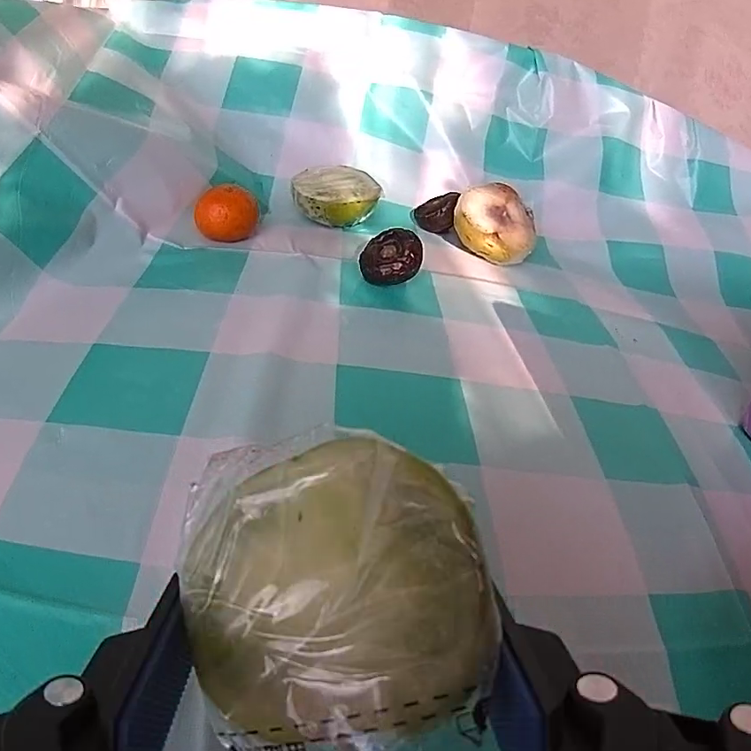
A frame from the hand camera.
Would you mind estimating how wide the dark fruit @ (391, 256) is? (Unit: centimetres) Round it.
Width-wise, the dark fruit @ (391, 256) comes in at 4 centimetres.
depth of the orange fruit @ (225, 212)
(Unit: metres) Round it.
Along the camera's viewing axis, the orange fruit @ (225, 212) is 0.31 metres out.
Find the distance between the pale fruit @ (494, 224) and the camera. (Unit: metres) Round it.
The range from the camera to the pale fruit @ (494, 224) is 0.34 metres.
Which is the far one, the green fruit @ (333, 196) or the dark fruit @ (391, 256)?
In terms of distance to the camera, between the green fruit @ (333, 196) and the dark fruit @ (391, 256) the larger belongs to the green fruit.
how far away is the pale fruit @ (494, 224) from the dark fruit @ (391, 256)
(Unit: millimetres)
The actual distance between the dark fruit @ (391, 256) and the pale fruit @ (494, 224) is close to 101 millimetres.
